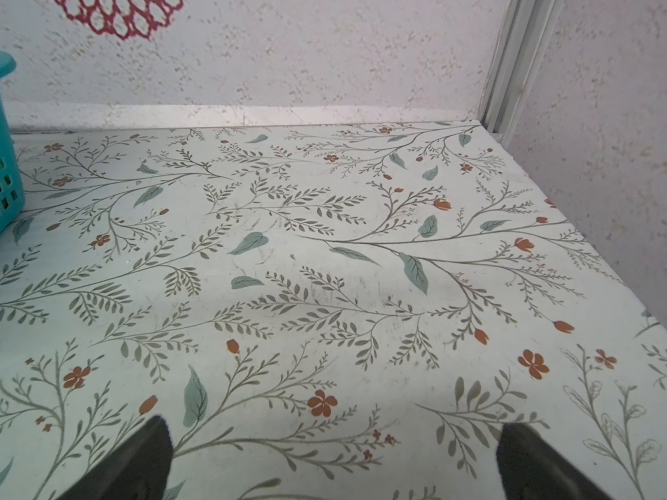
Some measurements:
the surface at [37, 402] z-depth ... 18.5 centimeters
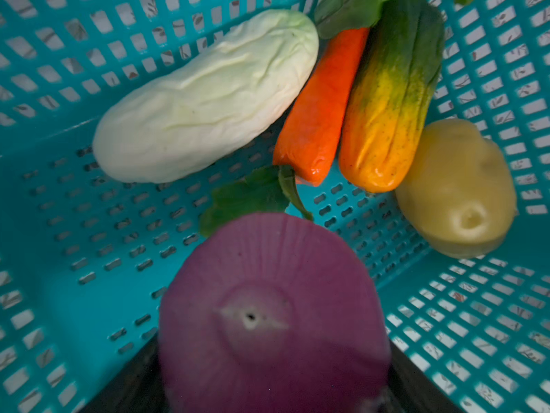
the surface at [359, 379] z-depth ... 6.2 centimeters
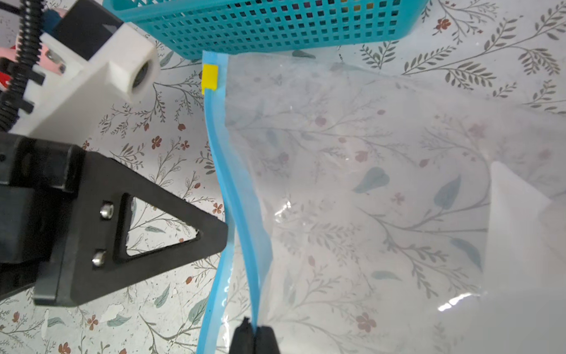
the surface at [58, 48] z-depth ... 12.7 centimeters
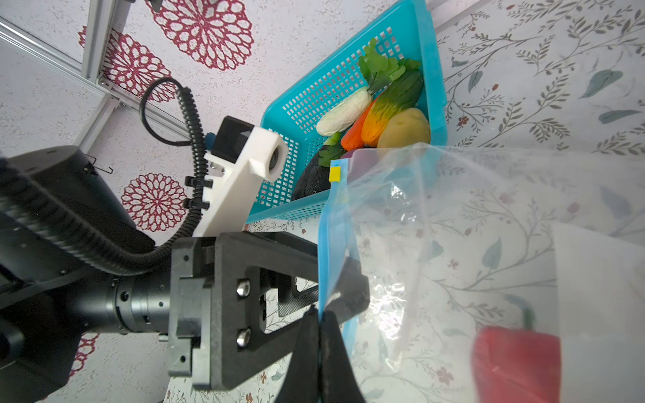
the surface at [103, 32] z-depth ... 48.2 centimeters
